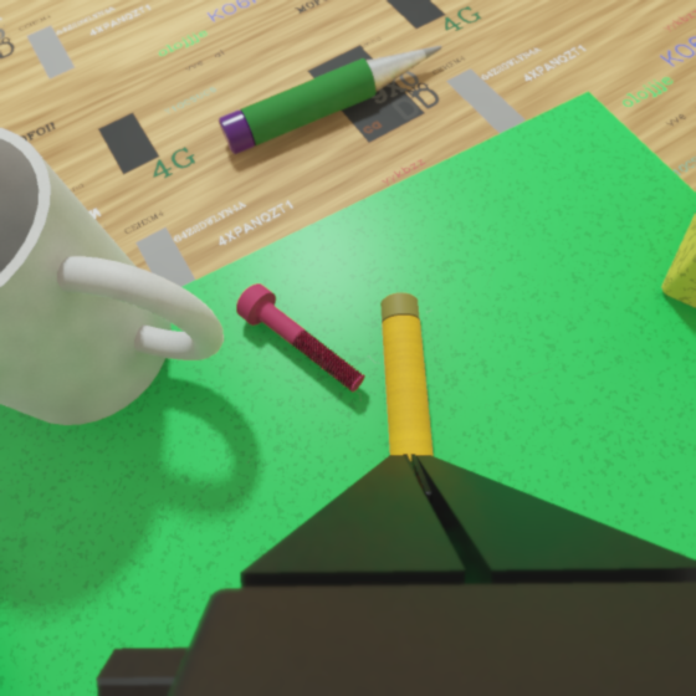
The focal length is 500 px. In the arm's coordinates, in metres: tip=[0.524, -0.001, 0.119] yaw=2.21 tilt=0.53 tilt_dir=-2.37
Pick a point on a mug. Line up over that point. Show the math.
Mug: pixel (70, 331)
Going straight down, the gripper lands at: (405, 492)
Gap right in the picture ≈ -0.096 m
Gap up in the picture ≈ 0.042 m
Picture right, in the arm's axes = (cos(yaw), sin(yaw)) = (cos(2.21), sin(2.21)) = (-0.597, 0.803)
Picture up, in the arm's axes = (-sin(yaw), cos(yaw)) = (-0.803, -0.597)
Move = gap right * picture right + gap up * picture up = -0.096 * (-0.597, 0.803) + 0.042 * (-0.803, -0.597) = (0.024, -0.102) m
Goal = tip + move = (0.524, -0.001) + (0.024, -0.102) = (0.548, -0.103) m
Distance to move = sqrt(0.024^2 + (-0.102)^2) = 0.105 m
Lined up before moving (within 0.02 m)? 0.105 >= 0.02, so no
